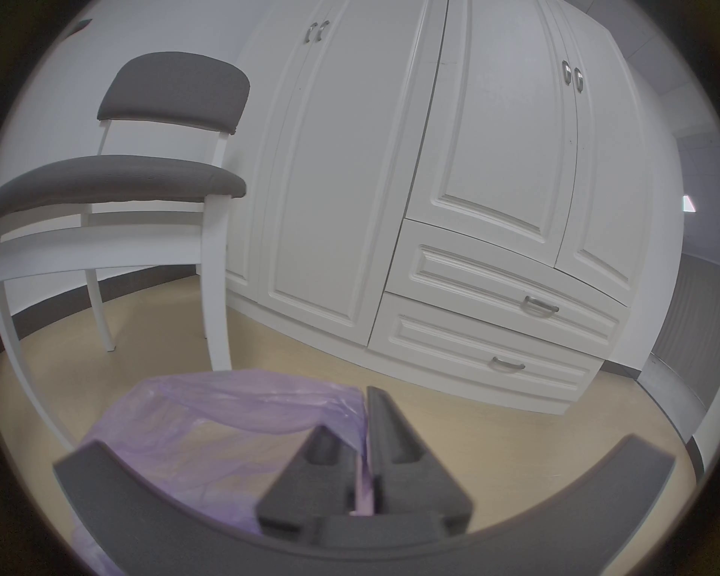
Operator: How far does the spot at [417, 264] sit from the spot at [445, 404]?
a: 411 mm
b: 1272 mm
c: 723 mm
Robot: a
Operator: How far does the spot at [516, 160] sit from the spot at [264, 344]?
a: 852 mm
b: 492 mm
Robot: a
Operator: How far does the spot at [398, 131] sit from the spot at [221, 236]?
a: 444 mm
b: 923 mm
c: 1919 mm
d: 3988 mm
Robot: a
